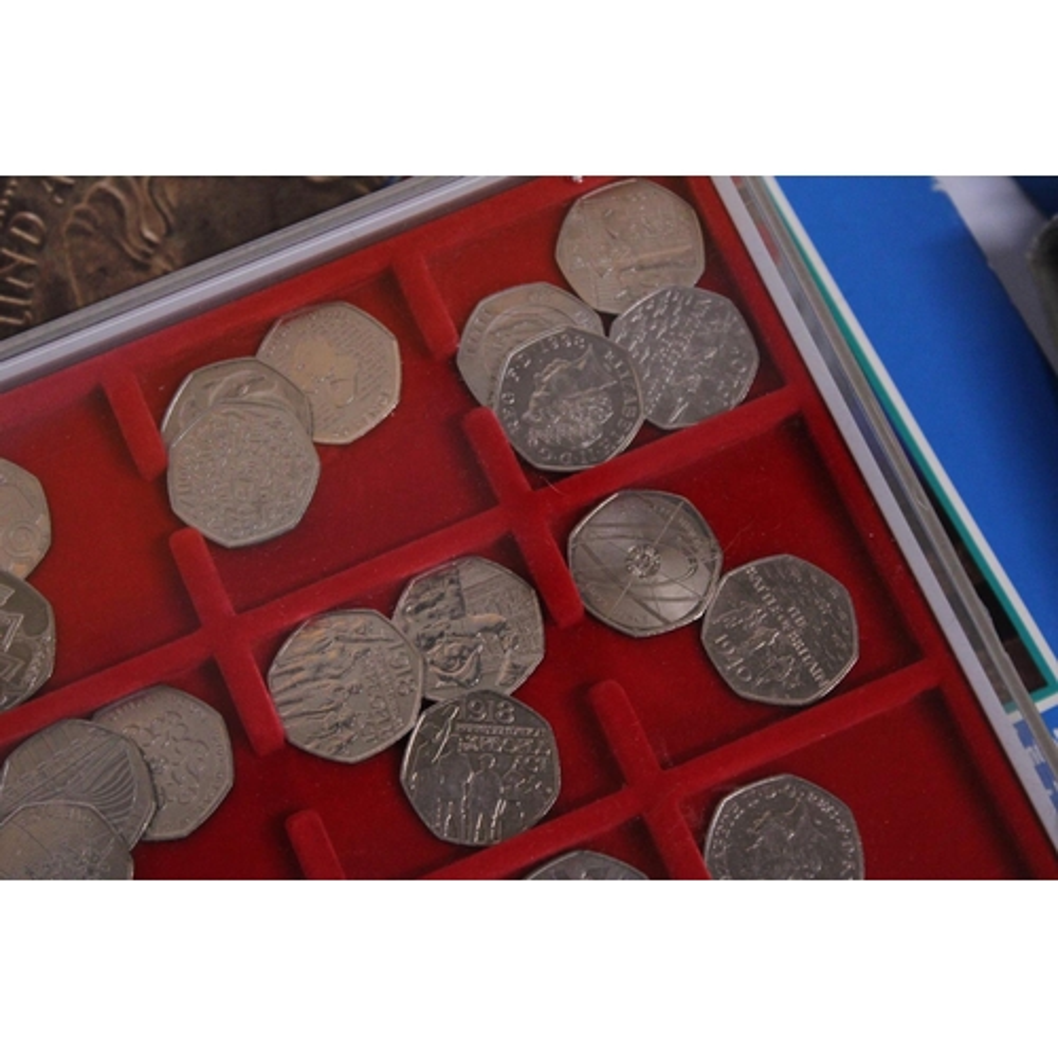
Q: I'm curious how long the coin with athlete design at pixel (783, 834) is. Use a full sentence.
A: The true length of the coin with athlete design at pixel (783, 834), not its pixel size, is 2.6 cm.
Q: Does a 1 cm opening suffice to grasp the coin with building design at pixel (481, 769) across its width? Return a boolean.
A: false
